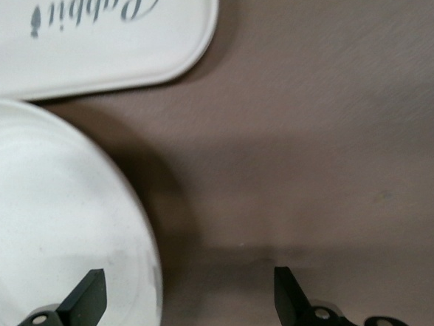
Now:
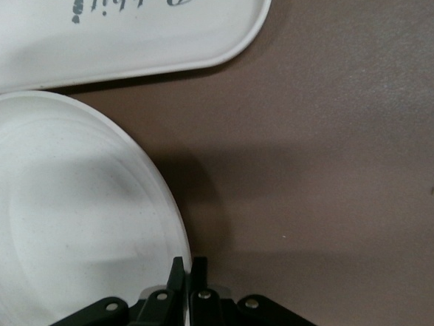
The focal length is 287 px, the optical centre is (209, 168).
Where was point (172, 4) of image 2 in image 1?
[125, 19]
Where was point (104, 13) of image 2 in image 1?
[61, 28]
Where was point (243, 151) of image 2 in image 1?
[201, 161]
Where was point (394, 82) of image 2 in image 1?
[338, 93]
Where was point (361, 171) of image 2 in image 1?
[311, 178]
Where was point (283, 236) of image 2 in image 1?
[242, 241]
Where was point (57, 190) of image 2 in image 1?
[27, 200]
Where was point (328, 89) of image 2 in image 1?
[278, 101]
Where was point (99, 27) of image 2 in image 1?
[57, 42]
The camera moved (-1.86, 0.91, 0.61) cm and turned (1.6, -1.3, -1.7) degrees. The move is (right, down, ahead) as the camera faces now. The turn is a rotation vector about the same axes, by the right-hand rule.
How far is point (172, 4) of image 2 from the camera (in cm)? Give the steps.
Same point in image 1: (125, 19)
Lens distortion: small
Corrected for the turn = (125, 19) rotated by (-1.6, 1.3, 1.7) degrees = (137, 28)
Disparity in x = 137 - 172 = -35 px
Pixels from centre = 137 - 209 = -72 px
Depth = (focal length · move right - pixels from centre · move ahead) / disparity = (287 · (-1.86) - (-72) · 0.61) / (-35) = (-533.82 - (-43.92)) / (-35) = -489.9 / (-35) = 14.0 cm
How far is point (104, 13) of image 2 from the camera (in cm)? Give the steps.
Same point in image 1: (61, 28)
Lens distortion: small
Corrected for the turn = (61, 28) rotated by (-1.6, 1.3, 1.7) degrees = (75, 35)
Disparity in x = 75 - 104 = -29 px
Pixels from centre = 75 - 209 = -134 px
Depth = (focal length · move right - pixels from centre · move ahead) / disparity = (287 · (-1.86) - (-134) · 0.61) / (-29) = (-533.82 - (-81.74)) / (-29) = -452.08 / (-29) = 15.6 cm
